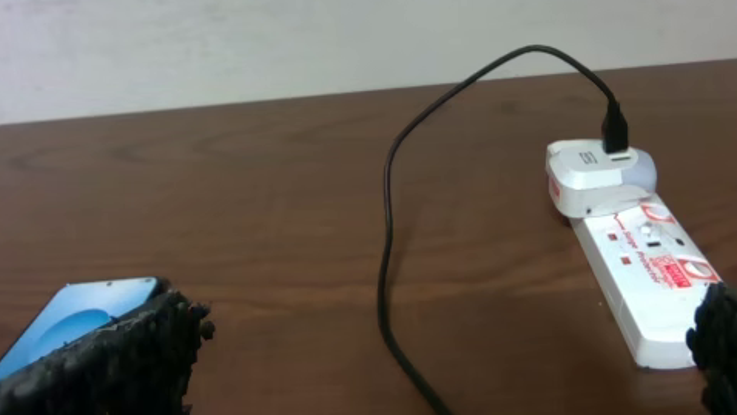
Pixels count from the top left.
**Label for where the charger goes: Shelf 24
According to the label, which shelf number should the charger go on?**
Shelf 24

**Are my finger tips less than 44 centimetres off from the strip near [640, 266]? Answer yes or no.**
Yes.

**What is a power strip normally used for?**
It is used to supply electricity to several devices from one wall outlet.

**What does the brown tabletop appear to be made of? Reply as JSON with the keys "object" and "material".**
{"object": "tabletop", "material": "wood or wood-look laminate"}

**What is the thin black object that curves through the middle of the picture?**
It is a black cable.

